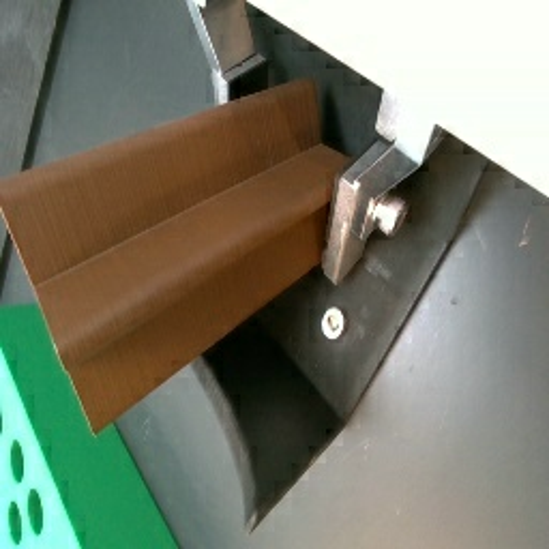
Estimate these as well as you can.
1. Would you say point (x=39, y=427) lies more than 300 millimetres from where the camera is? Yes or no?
no
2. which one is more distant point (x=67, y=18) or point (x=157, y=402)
point (x=67, y=18)
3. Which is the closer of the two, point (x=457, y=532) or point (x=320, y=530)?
point (x=457, y=532)
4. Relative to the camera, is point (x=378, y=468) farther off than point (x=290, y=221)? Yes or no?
yes
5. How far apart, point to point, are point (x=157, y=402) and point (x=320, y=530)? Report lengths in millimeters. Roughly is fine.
120
